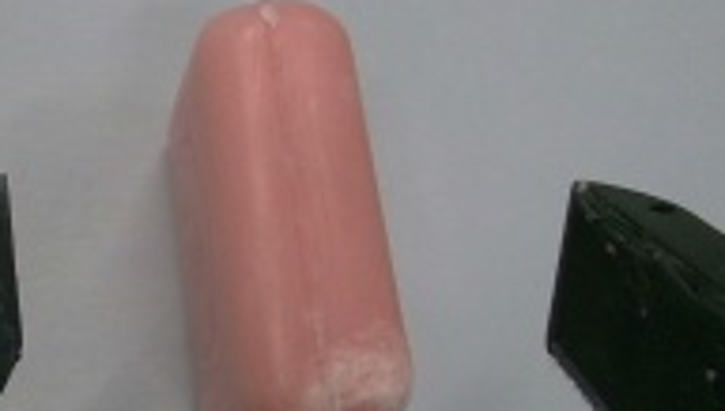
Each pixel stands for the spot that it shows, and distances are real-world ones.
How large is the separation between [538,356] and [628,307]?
108 millimetres

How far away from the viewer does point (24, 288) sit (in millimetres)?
166

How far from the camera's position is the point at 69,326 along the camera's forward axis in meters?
0.167

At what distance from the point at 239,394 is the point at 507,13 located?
0.143 meters

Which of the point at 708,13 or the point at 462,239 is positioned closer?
the point at 462,239

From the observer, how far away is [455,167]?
0.210 metres

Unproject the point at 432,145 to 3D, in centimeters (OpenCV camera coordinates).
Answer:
(1.6, -1.5, 21.0)

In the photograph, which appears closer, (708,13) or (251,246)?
(251,246)

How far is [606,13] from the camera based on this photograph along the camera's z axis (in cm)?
24.3

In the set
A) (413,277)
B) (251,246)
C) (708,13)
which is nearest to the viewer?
(251,246)

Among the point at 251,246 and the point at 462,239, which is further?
the point at 462,239

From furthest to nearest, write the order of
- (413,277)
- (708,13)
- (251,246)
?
(708,13) → (413,277) → (251,246)

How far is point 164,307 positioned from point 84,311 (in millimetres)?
17

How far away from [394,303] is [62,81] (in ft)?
0.325

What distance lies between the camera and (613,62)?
23.8 centimetres

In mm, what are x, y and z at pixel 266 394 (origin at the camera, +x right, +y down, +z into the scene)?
(-15, 30, 126)

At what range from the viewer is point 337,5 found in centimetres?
21.5

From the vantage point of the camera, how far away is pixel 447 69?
0.219 metres

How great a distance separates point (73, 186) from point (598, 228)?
0.387 feet

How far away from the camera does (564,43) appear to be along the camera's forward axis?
23.5 cm

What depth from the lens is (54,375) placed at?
0.162m

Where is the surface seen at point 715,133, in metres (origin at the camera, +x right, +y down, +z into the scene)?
(0.094, -0.019, 0.241)

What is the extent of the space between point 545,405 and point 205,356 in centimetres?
8.6
